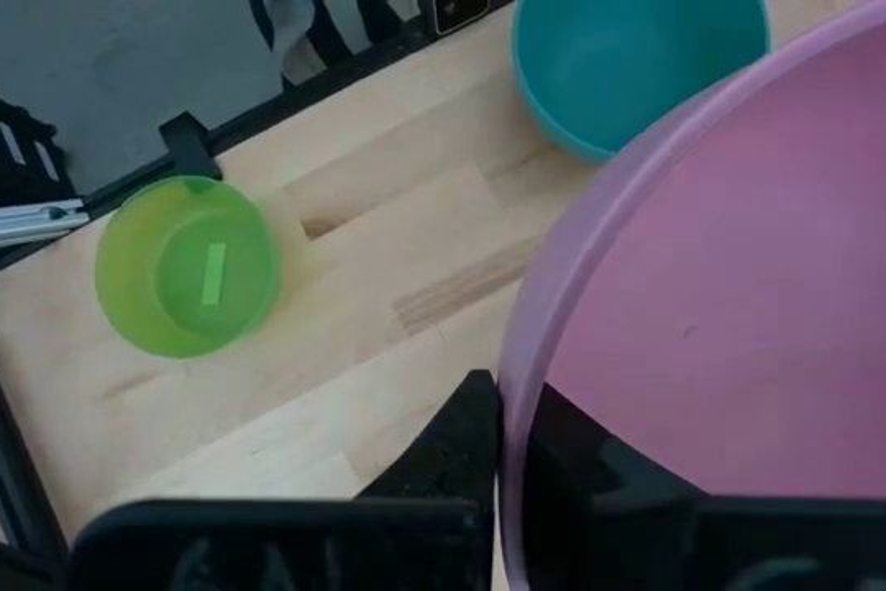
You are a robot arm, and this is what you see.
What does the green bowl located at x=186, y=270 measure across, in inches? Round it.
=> 5 in.
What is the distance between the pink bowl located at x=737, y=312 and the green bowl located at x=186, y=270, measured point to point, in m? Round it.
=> 0.36 m.
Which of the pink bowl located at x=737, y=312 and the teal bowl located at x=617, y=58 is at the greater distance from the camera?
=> The teal bowl.
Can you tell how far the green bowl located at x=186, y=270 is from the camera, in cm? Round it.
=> 38 cm.
